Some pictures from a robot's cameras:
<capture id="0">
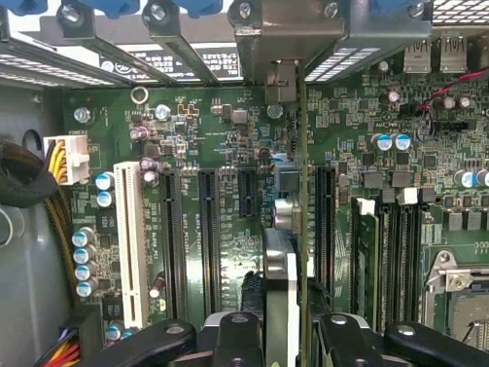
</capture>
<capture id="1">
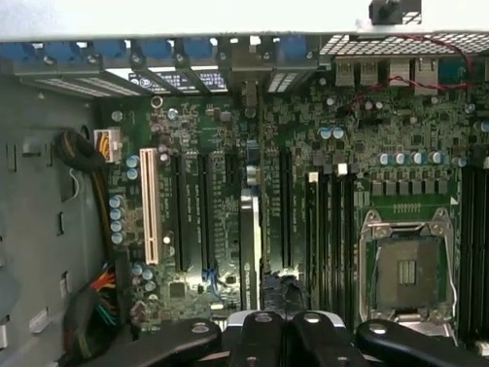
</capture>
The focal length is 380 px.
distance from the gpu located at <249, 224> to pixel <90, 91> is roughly 13 centimeters
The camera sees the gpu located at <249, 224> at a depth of 23 centimeters.
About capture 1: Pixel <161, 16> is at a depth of 14 centimeters.
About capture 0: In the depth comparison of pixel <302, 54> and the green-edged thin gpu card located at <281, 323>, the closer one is pixel <302, 54>.
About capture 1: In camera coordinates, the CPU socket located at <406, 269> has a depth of 30 centimeters.
